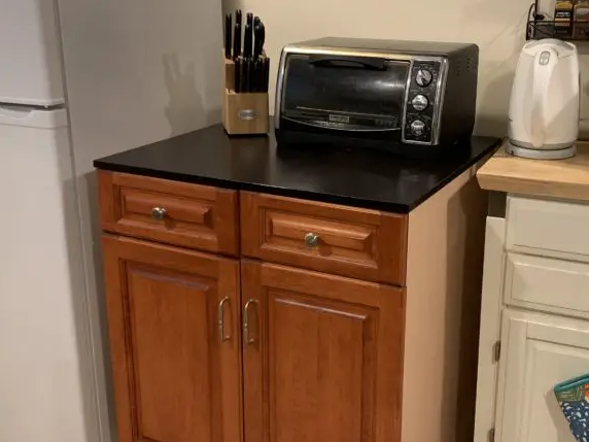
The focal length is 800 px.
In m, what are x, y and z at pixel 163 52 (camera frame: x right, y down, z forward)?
(-0.35, -0.45, 2.18)

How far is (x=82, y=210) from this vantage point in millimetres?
2043

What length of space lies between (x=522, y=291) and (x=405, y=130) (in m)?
0.46

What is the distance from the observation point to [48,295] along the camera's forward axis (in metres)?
2.09

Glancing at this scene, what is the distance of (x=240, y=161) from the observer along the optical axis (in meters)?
1.95

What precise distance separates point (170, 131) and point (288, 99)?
402 millimetres

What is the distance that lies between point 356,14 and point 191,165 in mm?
745

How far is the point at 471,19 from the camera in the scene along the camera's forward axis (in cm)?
215

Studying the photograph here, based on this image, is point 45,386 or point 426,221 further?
point 45,386

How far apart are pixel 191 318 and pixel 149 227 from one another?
9.4 inches

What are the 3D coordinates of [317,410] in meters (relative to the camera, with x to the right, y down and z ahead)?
(0.05, 0.43, 1.83)

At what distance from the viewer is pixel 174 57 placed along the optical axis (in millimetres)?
2224

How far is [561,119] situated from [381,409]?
30.7 inches

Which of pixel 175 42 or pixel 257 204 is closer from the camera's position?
pixel 257 204

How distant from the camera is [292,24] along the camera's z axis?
242 centimetres

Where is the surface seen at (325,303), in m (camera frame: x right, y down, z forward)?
(0.07, 0.18, 1.74)

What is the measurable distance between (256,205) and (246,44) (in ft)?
1.91

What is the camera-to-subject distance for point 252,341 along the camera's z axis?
186 cm

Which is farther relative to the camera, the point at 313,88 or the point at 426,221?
the point at 313,88

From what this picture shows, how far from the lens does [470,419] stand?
2.28 m

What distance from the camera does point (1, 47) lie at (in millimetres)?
1931
